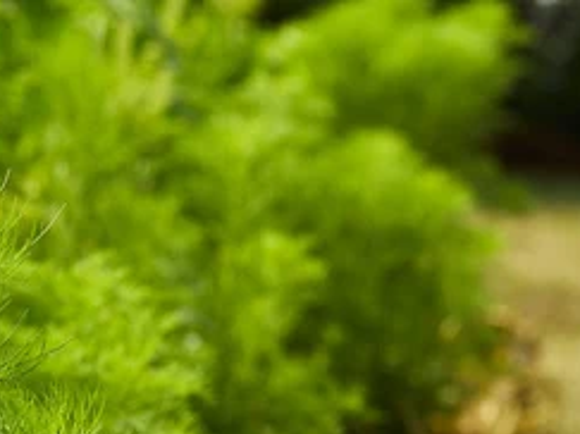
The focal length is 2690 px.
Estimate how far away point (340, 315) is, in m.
2.835
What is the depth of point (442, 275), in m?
2.930
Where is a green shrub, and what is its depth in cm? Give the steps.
Location: (395, 277)
Edges: (356, 134), (433, 413)
Size in the image = √((433 - 356)² + (413 - 134)²) = 289 px
Physical size ≈ 30.9 cm
Depth = focal length × physical size / size in the image = 2690 × 30.9 / 289 = 287.6 cm
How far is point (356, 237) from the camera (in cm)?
281.9
